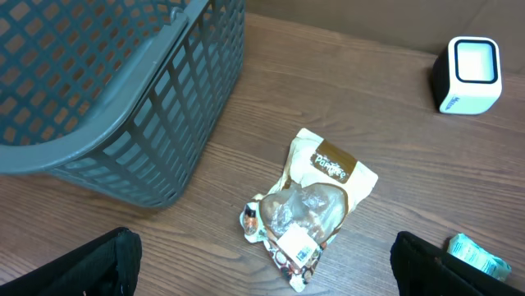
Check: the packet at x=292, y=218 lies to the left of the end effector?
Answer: no
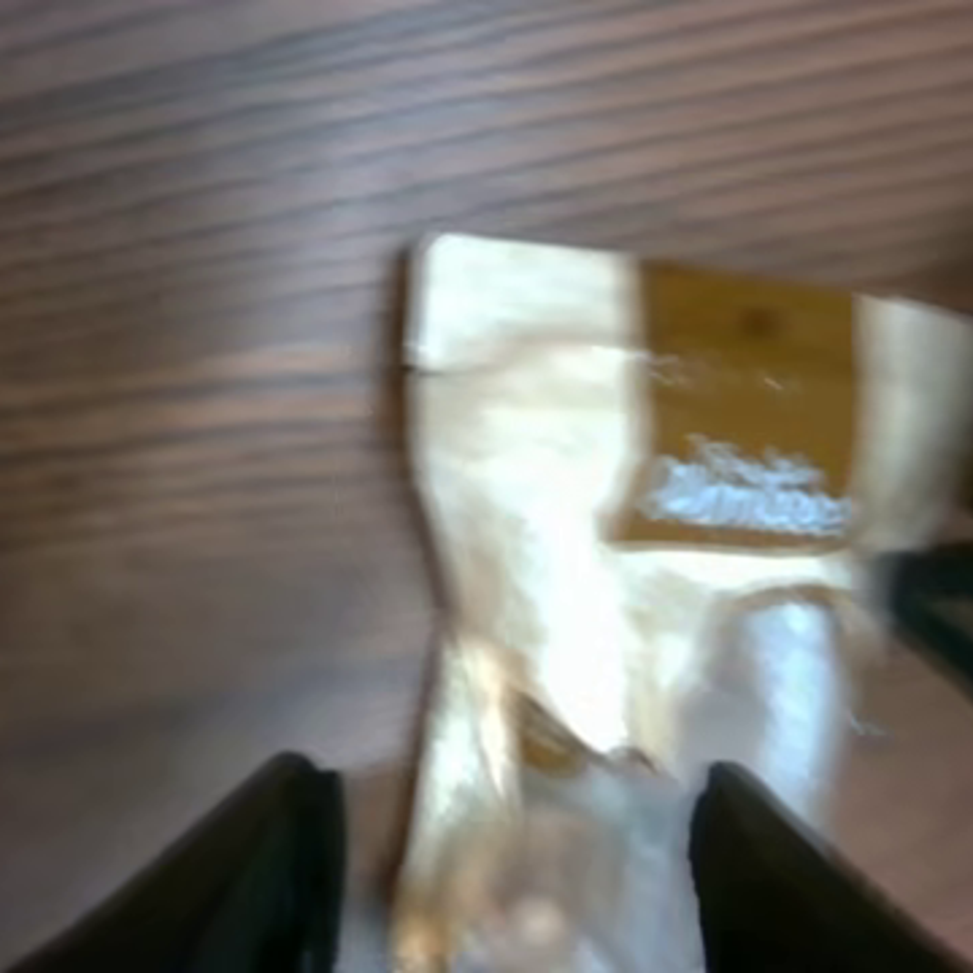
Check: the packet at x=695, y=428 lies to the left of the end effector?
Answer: no
